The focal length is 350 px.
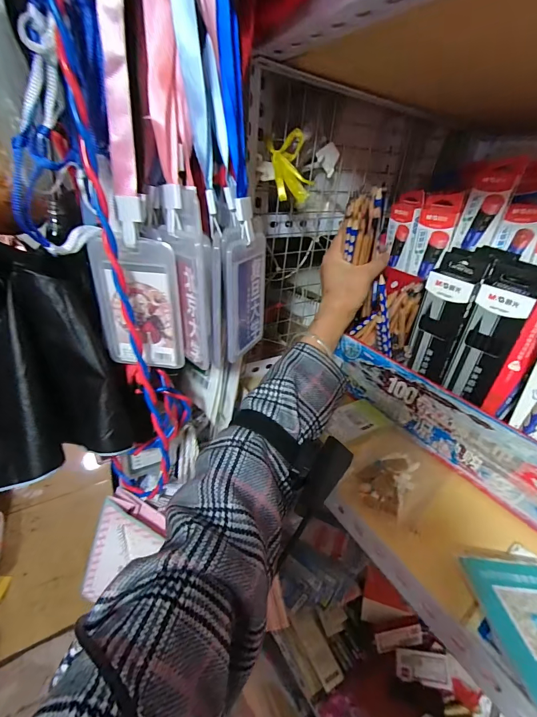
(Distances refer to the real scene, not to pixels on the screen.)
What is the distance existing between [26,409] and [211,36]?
31.3cm

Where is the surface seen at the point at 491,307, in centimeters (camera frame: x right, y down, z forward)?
(22.3, -5.1, 34.9)

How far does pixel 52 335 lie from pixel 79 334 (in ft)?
0.08

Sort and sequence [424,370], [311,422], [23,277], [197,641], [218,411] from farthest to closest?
[218,411] > [424,370] > [311,422] > [23,277] > [197,641]

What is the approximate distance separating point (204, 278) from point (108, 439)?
0.552 ft

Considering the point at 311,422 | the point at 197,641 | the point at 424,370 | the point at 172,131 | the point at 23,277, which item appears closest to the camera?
the point at 197,641

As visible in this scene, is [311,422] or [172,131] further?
[311,422]

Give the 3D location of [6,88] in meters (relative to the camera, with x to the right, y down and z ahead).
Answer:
(-0.217, -0.224, 0.290)

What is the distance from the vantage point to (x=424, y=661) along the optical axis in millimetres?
489

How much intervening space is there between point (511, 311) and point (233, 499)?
0.31m

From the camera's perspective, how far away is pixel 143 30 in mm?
222

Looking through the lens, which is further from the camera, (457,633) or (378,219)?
(378,219)

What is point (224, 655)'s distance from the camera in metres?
0.19

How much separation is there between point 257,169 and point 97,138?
0.19m

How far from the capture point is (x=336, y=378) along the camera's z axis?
0.37 meters

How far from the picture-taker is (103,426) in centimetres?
30.3

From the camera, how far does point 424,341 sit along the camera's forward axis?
40.0 centimetres

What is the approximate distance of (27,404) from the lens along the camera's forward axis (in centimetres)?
27.9

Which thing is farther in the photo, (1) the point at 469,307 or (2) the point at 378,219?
(2) the point at 378,219

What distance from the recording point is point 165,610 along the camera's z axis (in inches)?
7.40

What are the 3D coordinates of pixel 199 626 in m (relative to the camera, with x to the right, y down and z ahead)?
(-0.037, 0.145, 0.189)

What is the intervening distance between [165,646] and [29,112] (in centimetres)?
32.0

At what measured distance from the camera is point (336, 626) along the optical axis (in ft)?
1.80
